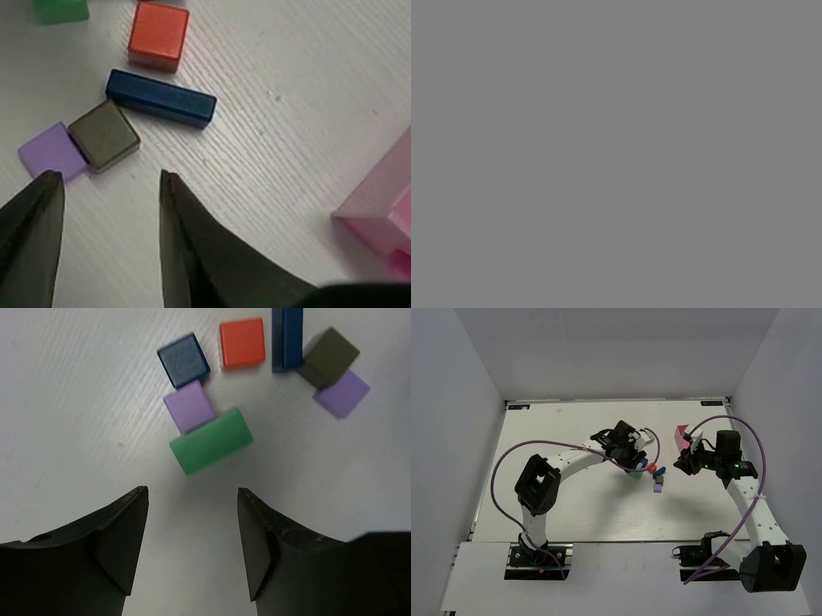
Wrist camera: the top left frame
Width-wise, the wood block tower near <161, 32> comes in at 29 mm.
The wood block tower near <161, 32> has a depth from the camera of 310 mm.
